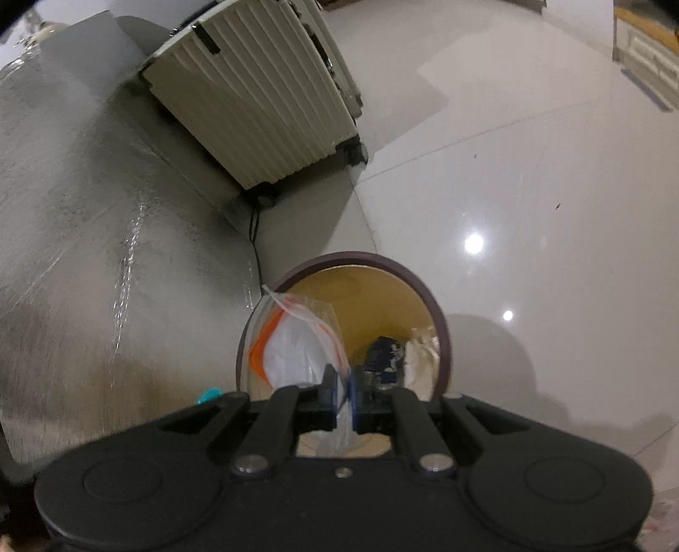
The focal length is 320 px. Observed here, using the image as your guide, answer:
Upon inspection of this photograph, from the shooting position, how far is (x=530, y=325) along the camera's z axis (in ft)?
1.612

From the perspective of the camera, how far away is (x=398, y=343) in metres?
0.530

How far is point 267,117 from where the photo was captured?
0.631 meters

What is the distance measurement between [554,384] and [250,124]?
2.695 ft

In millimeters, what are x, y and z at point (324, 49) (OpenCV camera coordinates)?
(-58, -658, 656)

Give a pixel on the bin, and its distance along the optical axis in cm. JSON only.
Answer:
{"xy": [441, 336], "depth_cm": 29.1}

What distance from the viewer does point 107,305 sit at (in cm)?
31.3

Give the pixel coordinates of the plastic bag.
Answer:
[297,344]

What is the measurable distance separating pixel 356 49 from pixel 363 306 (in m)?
1.355

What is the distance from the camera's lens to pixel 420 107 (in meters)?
0.815

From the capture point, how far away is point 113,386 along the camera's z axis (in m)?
0.284

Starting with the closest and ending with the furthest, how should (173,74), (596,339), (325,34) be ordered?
(596,339) → (173,74) → (325,34)

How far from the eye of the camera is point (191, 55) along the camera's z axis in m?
0.441

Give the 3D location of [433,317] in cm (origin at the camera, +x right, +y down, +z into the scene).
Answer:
(8.6, 2.2, 30.1)

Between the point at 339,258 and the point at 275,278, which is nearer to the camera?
the point at 339,258

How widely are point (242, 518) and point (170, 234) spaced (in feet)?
1.795

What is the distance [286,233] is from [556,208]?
64.9 cm

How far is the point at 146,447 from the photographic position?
5.4cm

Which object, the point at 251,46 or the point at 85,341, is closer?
the point at 85,341
